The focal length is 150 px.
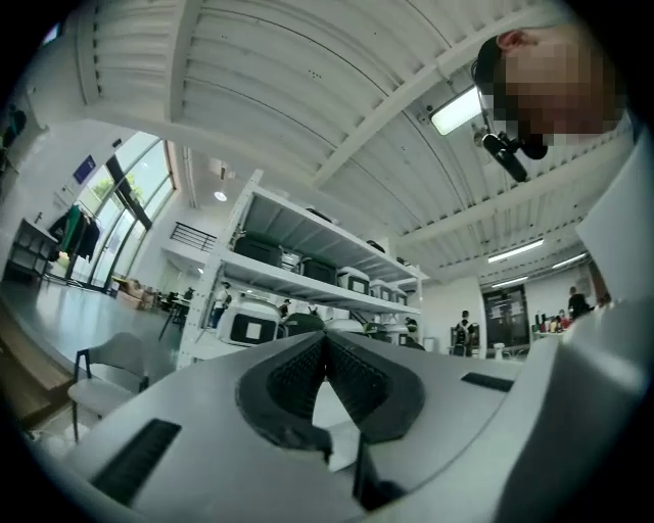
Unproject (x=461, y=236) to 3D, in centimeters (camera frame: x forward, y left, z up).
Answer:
(245.9, -263.9, 42.9)

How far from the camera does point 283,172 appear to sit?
5.211 feet

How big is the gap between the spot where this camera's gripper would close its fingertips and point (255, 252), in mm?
836

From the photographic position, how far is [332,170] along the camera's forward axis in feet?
5.07

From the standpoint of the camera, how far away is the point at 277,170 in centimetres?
154.8

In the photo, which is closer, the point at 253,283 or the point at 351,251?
the point at 253,283

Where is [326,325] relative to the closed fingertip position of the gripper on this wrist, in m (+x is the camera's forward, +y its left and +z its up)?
(0.998, 0.010, -0.452)

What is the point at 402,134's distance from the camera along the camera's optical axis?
1.21m

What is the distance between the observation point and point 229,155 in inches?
52.94

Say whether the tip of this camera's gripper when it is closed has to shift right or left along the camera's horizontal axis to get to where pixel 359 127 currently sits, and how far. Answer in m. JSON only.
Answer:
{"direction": "right", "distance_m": 0.300}

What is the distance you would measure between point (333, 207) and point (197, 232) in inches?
248.54

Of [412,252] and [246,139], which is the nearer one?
[246,139]

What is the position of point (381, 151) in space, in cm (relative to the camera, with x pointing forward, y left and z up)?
(143.5, -59.6, 116.1)

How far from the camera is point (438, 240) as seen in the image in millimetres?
2721

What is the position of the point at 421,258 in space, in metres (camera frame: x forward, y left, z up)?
(3.294, -2.216, -0.015)

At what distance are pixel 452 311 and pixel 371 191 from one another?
4550 millimetres

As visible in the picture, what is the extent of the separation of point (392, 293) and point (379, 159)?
1.50m

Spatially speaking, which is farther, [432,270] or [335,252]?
[432,270]

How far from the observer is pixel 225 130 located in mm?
1269

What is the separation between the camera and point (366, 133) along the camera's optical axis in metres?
1.12

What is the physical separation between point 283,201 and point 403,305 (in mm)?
1358

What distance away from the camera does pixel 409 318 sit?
4865 millimetres

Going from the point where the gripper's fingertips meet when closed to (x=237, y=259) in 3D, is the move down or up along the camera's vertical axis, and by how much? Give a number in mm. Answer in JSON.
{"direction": "up", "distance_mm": 46}

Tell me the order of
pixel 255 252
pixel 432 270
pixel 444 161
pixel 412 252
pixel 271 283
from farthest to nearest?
pixel 432 270 > pixel 412 252 > pixel 444 161 > pixel 271 283 > pixel 255 252

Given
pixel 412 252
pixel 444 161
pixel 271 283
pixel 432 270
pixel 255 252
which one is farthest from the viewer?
pixel 432 270

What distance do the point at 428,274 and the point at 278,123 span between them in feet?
14.67

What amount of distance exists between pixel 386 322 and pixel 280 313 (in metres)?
1.59
